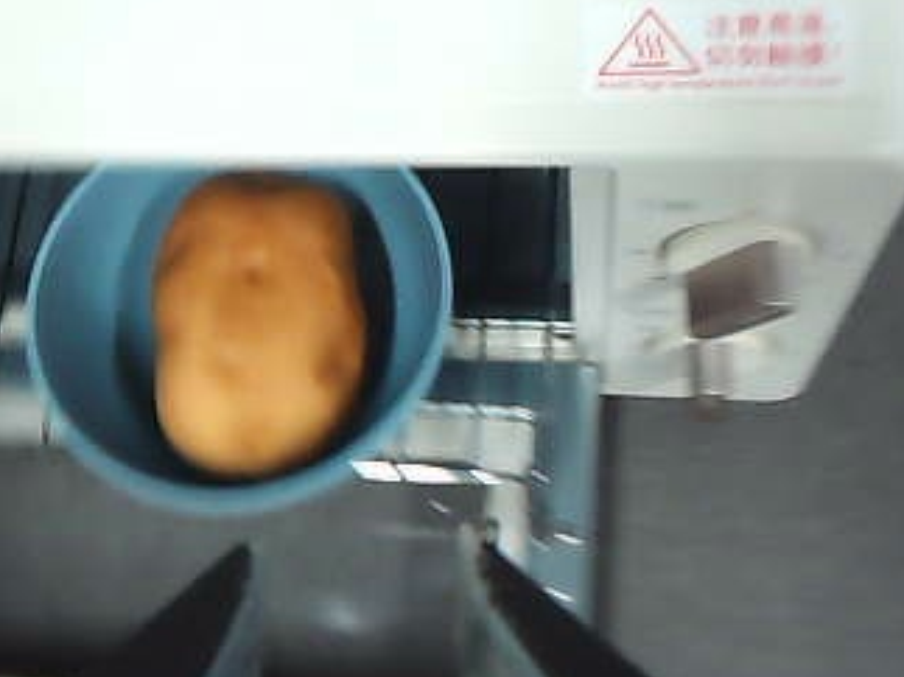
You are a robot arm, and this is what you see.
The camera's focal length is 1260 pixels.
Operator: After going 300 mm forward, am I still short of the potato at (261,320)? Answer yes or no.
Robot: no
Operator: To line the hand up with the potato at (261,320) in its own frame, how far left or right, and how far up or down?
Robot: You'd move 3.0 cm to the left and 4.8 cm down.
